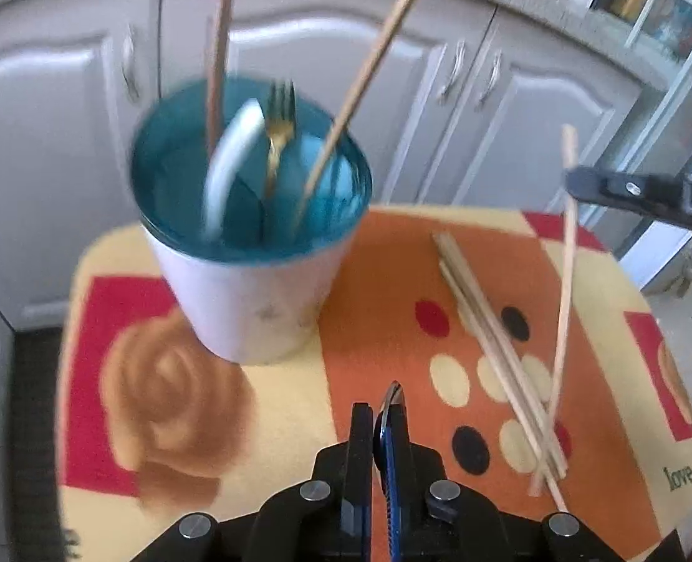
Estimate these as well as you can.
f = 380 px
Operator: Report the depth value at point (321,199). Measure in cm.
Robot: 21.1 centimeters
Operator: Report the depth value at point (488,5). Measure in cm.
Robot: 42.0 centimeters
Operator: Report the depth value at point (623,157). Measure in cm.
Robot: 71.1 centimeters
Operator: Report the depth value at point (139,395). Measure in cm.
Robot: 21.3 centimeters
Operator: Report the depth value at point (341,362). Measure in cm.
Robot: 25.6 centimeters
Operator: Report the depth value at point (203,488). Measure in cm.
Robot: 18.5 centimeters
